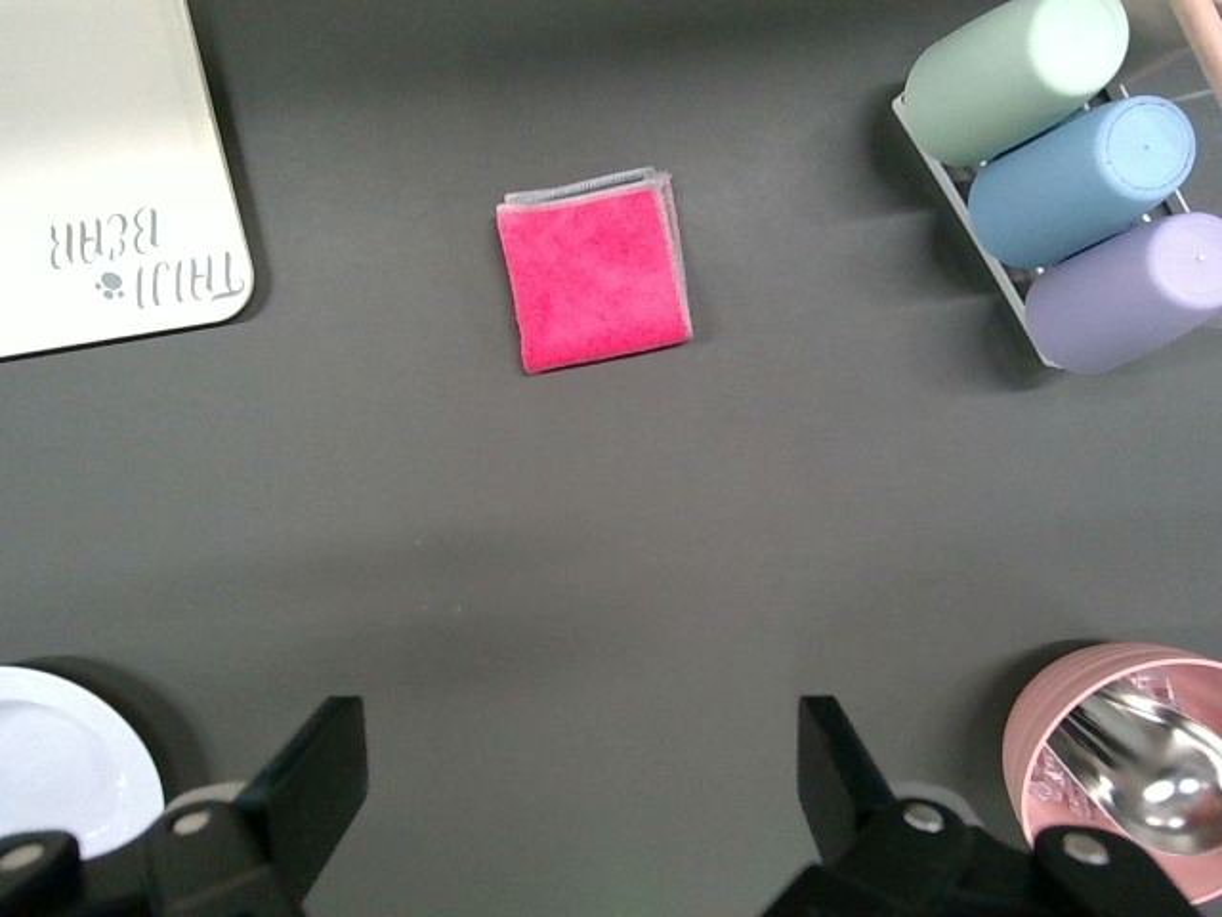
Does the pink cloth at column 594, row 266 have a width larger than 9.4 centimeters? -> yes
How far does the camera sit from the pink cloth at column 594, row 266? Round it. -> 50 centimeters
